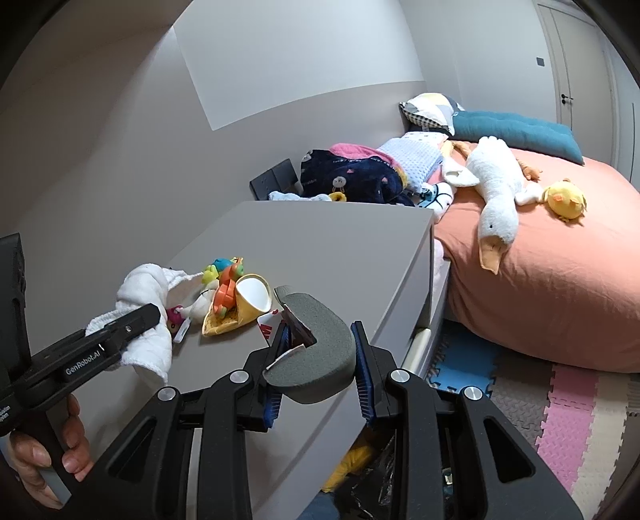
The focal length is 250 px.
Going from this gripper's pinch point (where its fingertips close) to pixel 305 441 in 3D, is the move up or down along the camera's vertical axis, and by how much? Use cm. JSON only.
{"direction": "down", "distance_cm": 10.4}

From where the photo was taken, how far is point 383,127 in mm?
1220

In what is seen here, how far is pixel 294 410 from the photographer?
0.622 ft

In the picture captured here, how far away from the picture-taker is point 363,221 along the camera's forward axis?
15.09 inches

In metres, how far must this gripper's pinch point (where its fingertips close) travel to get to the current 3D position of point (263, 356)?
0.046

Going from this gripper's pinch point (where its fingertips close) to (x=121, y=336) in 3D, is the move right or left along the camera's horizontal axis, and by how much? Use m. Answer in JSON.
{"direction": "left", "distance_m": 0.136}

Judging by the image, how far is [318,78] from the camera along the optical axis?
74.5cm

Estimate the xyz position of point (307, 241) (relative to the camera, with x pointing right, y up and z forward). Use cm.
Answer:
(-2.1, 4.3, 38.5)

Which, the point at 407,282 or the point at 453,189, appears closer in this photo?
the point at 407,282

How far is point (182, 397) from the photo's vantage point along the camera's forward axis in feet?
0.218

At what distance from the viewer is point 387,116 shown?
1.255 metres

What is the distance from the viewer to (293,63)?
633 millimetres

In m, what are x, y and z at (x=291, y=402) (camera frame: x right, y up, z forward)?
(-0.026, -0.119, 0.196)

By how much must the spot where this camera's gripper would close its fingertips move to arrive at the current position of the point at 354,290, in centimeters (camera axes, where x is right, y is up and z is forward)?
(3.8, 1.2, 15.0)

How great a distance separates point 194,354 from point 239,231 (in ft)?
0.955

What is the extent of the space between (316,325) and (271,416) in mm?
39

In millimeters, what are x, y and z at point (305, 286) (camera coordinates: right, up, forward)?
(-19, -21, 308)

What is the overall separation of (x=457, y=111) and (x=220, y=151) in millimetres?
1856

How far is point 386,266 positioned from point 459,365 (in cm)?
81.0

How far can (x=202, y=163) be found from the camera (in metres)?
0.510

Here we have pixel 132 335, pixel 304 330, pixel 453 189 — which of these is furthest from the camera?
pixel 453 189

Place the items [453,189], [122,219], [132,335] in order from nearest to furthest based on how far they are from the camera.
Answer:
[132,335]
[122,219]
[453,189]

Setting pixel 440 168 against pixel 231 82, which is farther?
pixel 440 168

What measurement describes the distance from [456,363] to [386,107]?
1431mm

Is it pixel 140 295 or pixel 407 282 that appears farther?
pixel 407 282

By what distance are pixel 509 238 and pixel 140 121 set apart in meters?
0.984

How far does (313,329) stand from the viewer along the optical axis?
0.092 m
